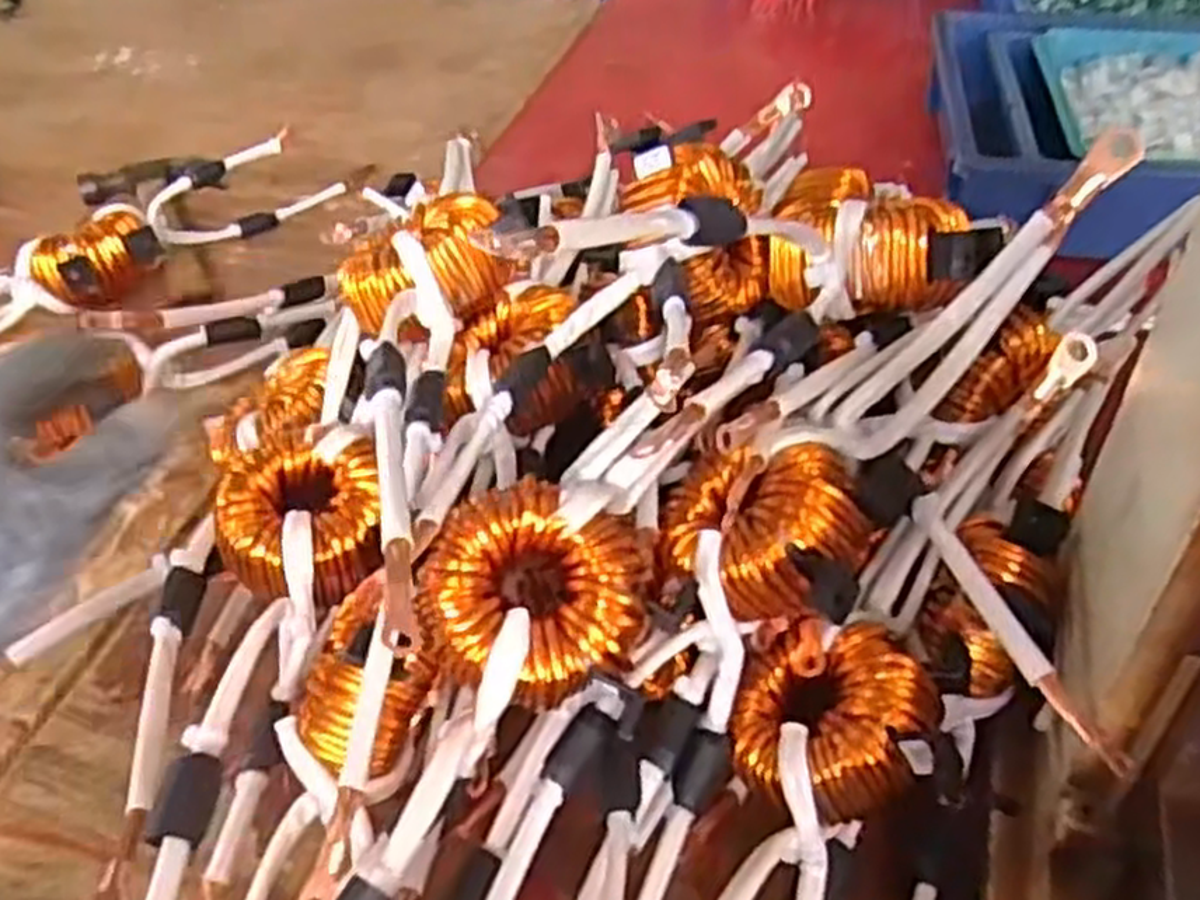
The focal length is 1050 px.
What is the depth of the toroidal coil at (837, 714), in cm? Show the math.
Endpoints: (731, 719), (941, 719)
True size: about 8.3 cm
Size in pixels = 941 - 731 = 210 px
Depth = focal length * true size / size in pixels = 1050 * 8.3 / 210 = 41.5 cm
